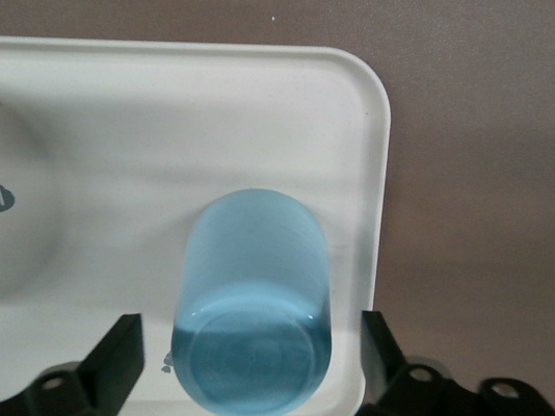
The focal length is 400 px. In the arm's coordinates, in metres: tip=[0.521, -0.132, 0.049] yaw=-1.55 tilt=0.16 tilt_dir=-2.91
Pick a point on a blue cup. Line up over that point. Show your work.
Blue cup: pixel (254, 304)
Where the gripper would land: (253, 323)
Gap right in the picture ≈ 0.003 m
Gap up in the picture ≈ 0.027 m
Picture right, in the arm's axes = (cos(yaw), sin(yaw)) = (cos(-1.55), sin(-1.55)) = (0.021, -1.000)
Picture up, in the arm's axes = (-sin(yaw), cos(yaw)) = (1.000, 0.021)
Move = gap right × picture right + gap up × picture up = 0.003 × (0.021, -1.000) + 0.027 × (1.000, 0.021) = (0.027, -0.002) m
Target = tip + move = (0.521, -0.132) + (0.027, -0.002) = (0.548, -0.134) m
Length of the move = √(0.027² + (-0.002)²) = 0.027 m
Lined up before moving (within 0.02 m)? 0.027 ≥ 0.02, so no
